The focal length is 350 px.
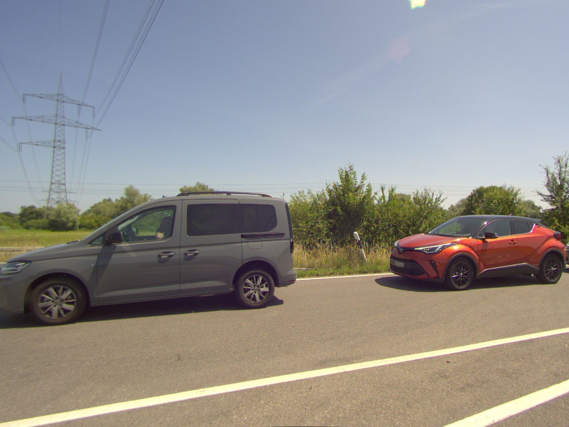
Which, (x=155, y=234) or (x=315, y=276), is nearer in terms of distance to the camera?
(x=155, y=234)

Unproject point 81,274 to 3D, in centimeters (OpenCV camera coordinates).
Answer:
(-280, 81, 502)

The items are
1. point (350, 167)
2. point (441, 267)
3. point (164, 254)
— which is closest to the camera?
point (164, 254)

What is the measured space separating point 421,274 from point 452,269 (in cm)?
64

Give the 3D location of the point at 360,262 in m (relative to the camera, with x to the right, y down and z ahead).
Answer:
(2.10, 1.31, 9.61)

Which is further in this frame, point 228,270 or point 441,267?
point 441,267

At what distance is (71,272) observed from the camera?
502 cm

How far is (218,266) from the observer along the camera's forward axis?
5529mm

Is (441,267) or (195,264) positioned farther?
(441,267)

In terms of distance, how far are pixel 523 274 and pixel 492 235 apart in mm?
2096

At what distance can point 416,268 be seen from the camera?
714 centimetres

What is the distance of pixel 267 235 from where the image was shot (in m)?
5.78

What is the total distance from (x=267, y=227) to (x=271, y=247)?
134 centimetres

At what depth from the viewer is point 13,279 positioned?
492 centimetres

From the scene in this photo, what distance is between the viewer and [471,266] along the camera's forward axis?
7189 mm

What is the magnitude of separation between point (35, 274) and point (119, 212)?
1.30m

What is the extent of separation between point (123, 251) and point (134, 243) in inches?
7.1

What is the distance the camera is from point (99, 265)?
509 centimetres

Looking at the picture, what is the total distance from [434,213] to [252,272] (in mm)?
18143

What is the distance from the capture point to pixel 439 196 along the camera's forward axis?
20.3 metres

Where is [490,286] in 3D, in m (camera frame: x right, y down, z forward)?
(4.32, 1.47, 7.07)

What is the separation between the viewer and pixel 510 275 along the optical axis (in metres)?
8.24

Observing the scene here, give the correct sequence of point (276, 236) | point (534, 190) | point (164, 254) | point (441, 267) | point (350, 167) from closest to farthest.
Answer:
point (164, 254) → point (276, 236) → point (441, 267) → point (534, 190) → point (350, 167)
